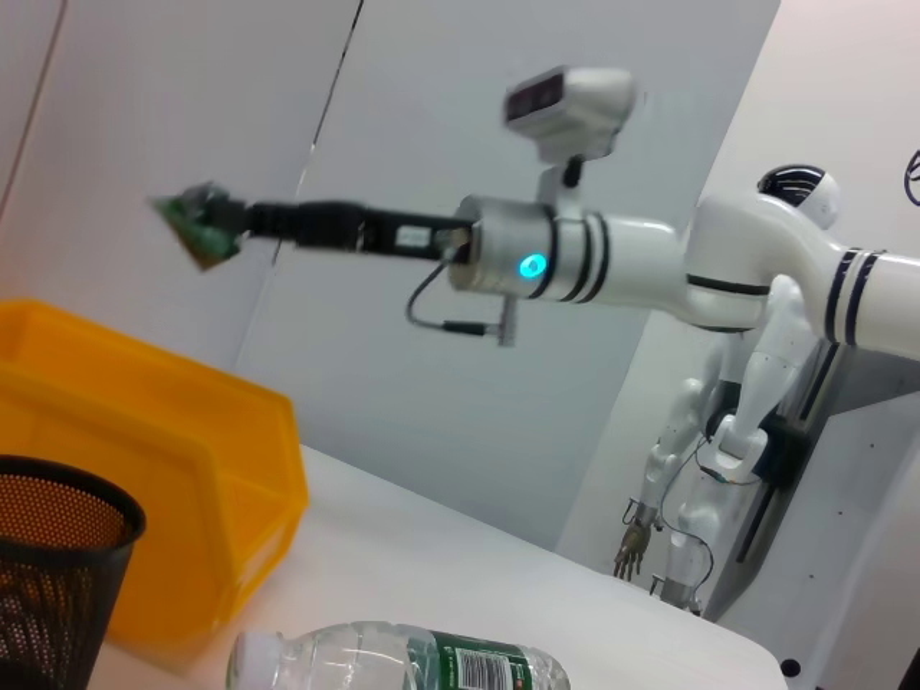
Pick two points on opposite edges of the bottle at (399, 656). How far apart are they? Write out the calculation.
True size ≈ 17.4 cm
Endpoints: (232, 656), (549, 656)
Apparent size = 549 − 232 = 317 px
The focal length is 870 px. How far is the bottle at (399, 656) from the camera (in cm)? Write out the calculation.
Depth = focal length × true size / apparent size = 870 × 17.4 / 317 = 47.8 cm
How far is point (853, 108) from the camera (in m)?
2.674
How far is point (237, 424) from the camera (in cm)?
56.4
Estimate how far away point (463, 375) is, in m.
0.948
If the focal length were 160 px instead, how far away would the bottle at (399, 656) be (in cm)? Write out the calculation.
Depth = focal length × true size / apparent size = 160 × 17.4 / 317 = 8.8 cm
